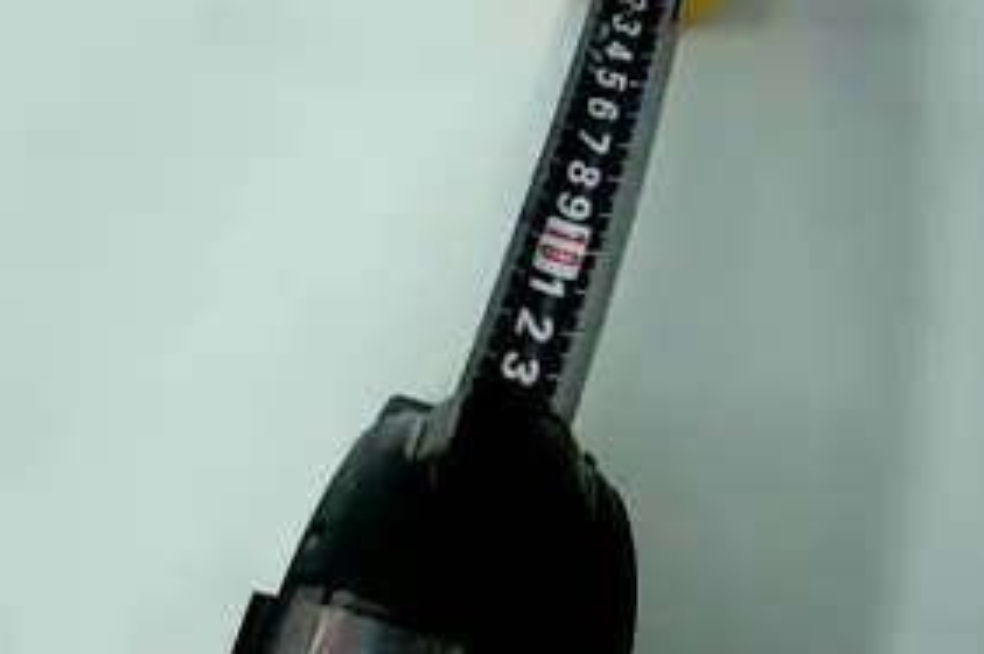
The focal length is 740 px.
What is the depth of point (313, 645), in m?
0.07
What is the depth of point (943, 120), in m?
0.20
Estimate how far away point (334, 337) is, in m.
0.17
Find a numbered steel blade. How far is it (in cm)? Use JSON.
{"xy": [548, 313], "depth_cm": 16.5}
